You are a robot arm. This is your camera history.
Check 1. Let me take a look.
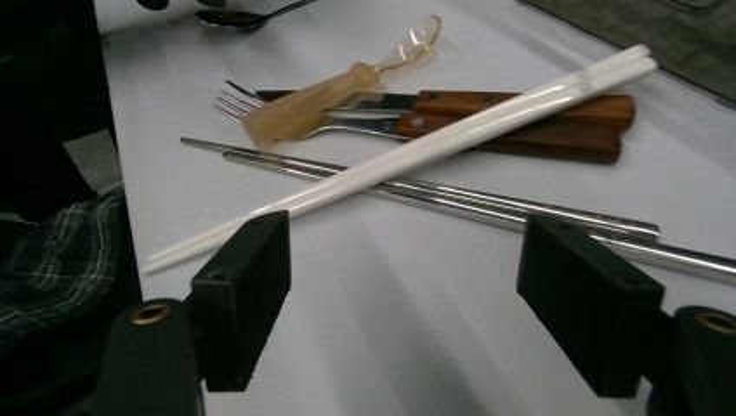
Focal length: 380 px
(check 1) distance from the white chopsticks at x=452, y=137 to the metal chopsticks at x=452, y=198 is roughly 3 cm
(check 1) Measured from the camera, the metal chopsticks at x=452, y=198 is 16 cm away.
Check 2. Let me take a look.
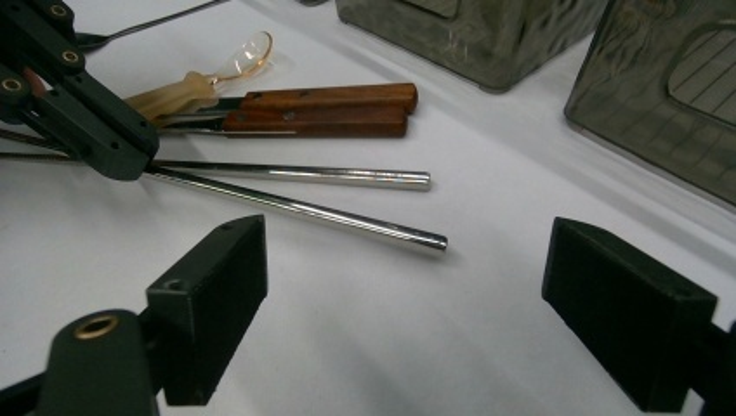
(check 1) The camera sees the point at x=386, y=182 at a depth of 18 cm.
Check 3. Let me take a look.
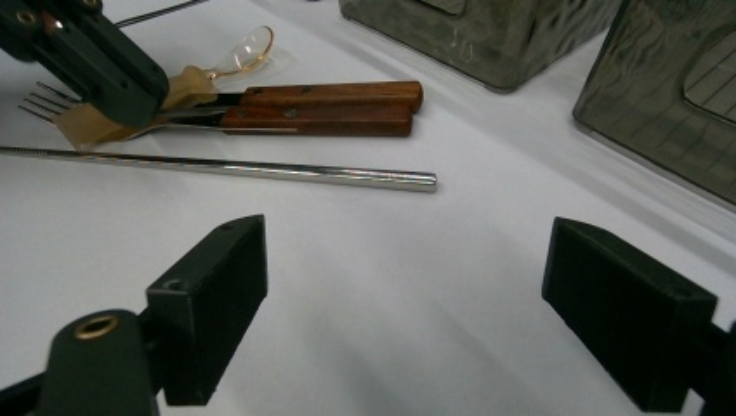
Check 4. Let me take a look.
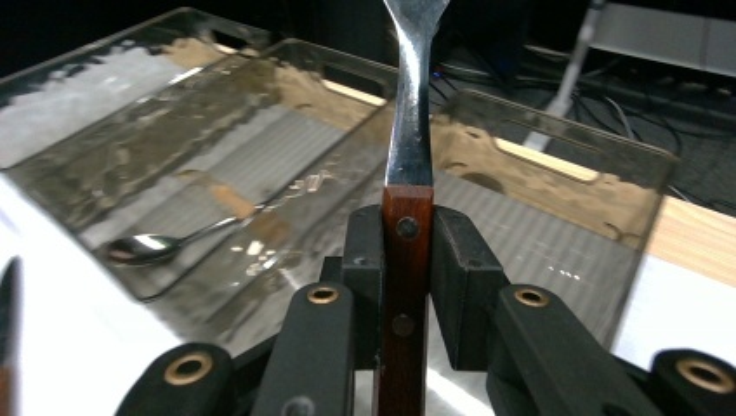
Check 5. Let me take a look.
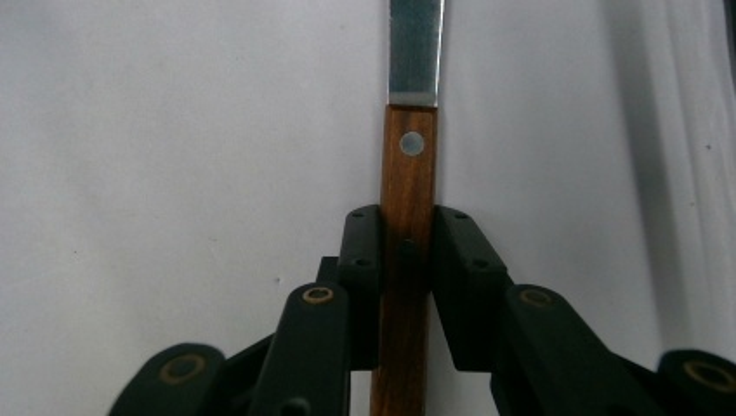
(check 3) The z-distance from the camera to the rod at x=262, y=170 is 18 cm.
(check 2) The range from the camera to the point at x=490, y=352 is 12 cm.
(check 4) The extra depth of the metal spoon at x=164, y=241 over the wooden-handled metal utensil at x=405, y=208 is 21 cm.
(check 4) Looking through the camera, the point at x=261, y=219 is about 23 cm away.
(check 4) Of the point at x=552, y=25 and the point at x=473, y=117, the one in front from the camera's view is the point at x=473, y=117.
